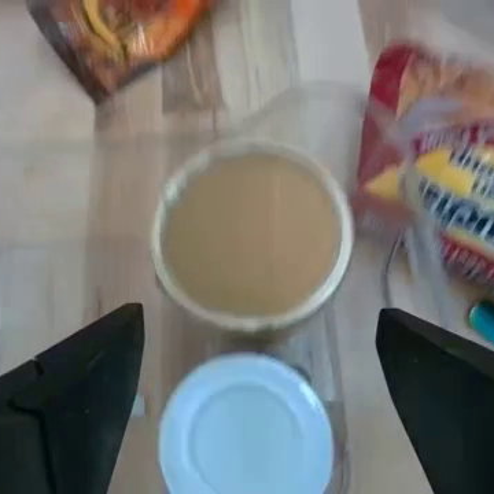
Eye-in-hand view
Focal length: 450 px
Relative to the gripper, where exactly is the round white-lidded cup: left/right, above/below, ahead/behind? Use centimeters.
0.4 cm left, 2.8 cm down and 0.3 cm back.

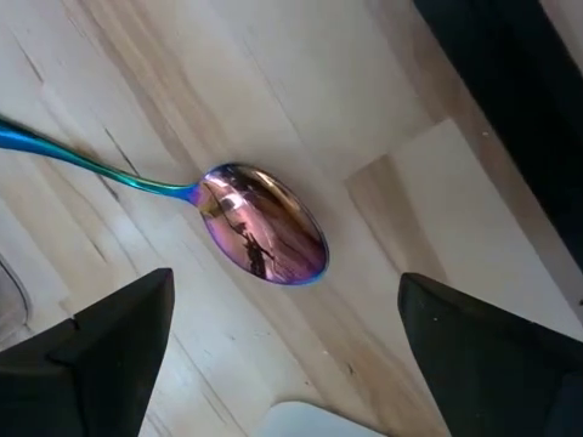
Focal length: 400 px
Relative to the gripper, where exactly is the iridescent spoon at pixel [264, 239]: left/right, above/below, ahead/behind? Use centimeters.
0.6 cm left, 0.0 cm up and 3.3 cm forward.

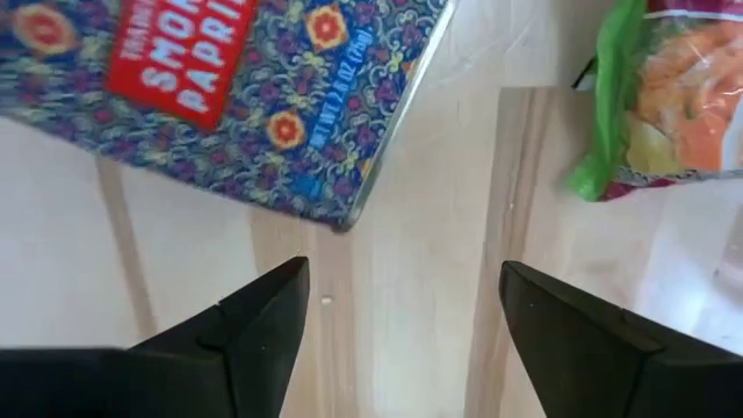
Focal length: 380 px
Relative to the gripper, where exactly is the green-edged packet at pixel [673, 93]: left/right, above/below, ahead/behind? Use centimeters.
8.1 cm right, 4.9 cm up and 2.3 cm forward.

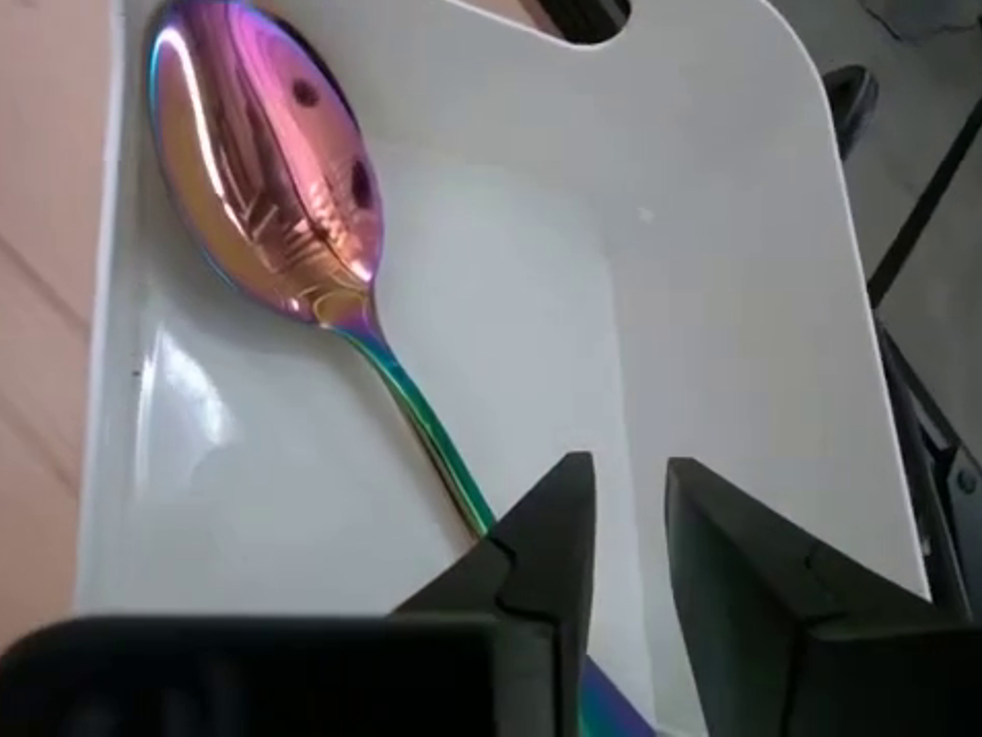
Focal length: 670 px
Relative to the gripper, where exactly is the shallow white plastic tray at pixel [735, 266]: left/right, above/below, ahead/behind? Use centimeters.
3.0 cm right, 2.1 cm up and 6.7 cm forward.

